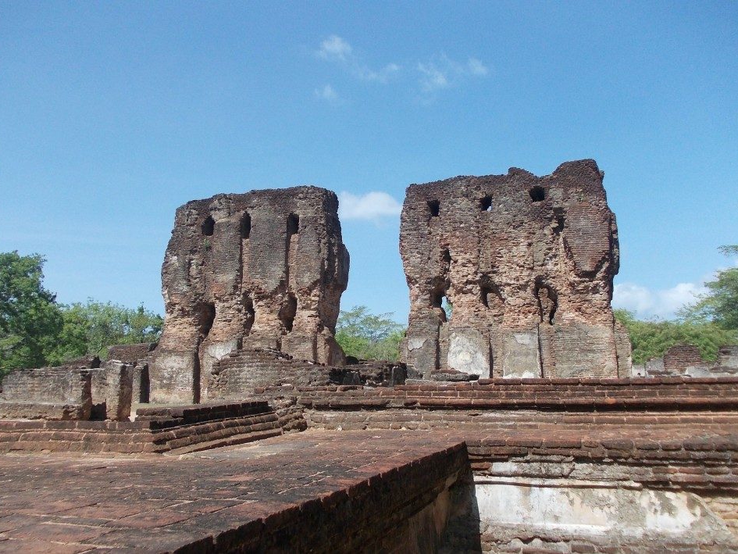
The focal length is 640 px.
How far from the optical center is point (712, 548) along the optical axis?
193 inches

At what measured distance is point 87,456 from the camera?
541 centimetres

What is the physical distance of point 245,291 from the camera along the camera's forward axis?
69.0ft

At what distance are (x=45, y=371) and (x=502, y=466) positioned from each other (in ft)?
49.2

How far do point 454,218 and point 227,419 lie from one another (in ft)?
46.4

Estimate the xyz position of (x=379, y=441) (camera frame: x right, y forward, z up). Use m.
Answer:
(0.10, 6.05, -1.55)

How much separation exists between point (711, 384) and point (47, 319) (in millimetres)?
25538

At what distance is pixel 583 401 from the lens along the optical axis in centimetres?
779

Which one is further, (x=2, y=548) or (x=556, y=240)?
(x=556, y=240)

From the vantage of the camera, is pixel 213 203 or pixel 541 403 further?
pixel 213 203

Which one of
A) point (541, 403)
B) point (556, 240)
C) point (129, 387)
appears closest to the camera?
point (541, 403)

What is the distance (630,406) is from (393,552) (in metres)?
4.89

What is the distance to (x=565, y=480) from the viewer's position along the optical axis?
534 centimetres

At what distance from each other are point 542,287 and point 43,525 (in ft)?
60.1

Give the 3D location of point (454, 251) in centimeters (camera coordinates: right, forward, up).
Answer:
(266, 1983, 77)

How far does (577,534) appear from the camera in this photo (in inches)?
205

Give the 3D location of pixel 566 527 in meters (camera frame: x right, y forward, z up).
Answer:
(1.62, 5.24, -2.05)

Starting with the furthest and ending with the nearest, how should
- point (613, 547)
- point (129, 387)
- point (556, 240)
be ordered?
point (556, 240) > point (129, 387) > point (613, 547)

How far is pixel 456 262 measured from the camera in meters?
19.8

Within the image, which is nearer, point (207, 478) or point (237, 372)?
point (207, 478)

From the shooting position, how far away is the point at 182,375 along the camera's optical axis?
68.1 feet

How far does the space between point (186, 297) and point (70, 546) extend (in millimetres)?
20468

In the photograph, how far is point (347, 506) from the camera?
3.11 meters
